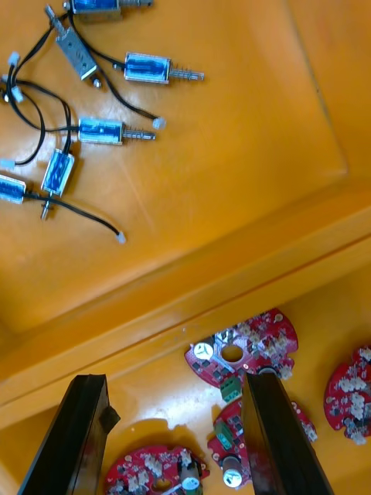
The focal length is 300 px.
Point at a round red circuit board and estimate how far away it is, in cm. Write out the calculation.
Location: (270, 339)
Edges: (200, 377), (296, 336)
Span in the image = √((296 − 200)² + (377 − 336)²) = 104 px
Real span ≈ 8.7 cm
Depth = focal length × real span ÷ span in the image = 300 × 8.7 ÷ 104 = 25.1 cm
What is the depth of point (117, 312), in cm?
20.3
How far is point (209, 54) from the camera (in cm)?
21.0
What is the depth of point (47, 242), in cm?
23.6
